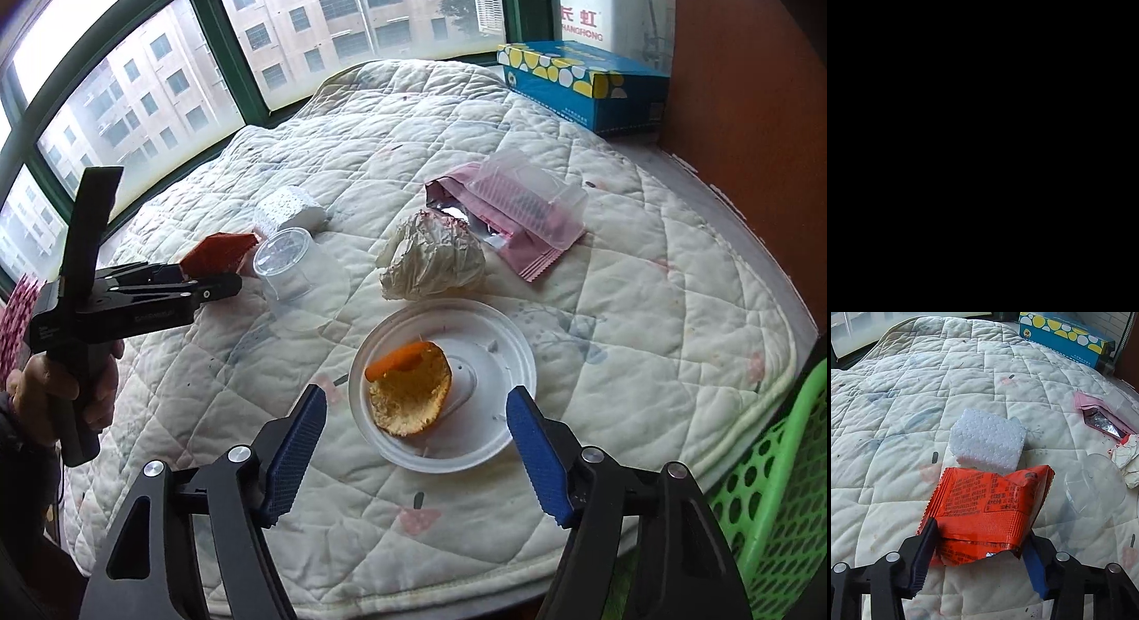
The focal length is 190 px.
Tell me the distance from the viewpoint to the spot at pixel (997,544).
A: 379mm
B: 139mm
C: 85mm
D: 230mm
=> C
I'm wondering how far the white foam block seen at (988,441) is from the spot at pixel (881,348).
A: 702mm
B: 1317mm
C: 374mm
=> C
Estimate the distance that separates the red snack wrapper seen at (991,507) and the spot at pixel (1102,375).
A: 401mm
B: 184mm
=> A
